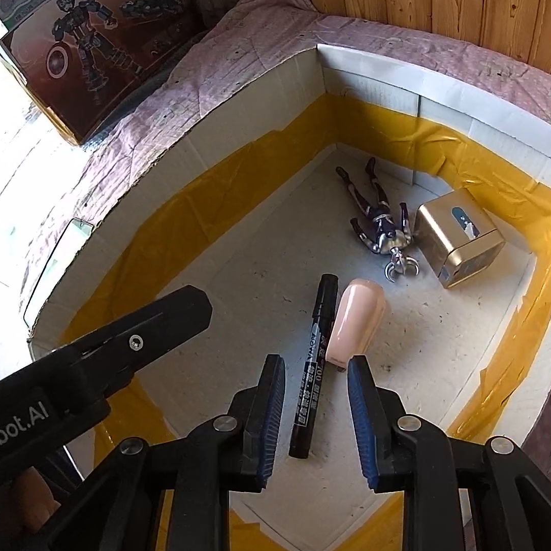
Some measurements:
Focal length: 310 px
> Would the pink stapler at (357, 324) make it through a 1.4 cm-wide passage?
no
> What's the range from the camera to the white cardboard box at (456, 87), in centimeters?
approximately 15.4 cm
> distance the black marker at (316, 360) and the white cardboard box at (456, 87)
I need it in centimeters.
approximately 20.6 cm
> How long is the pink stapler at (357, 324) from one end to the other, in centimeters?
approximately 5.9 cm
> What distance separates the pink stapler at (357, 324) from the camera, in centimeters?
approximately 19.0 cm
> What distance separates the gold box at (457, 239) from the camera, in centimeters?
approximately 19.0 cm
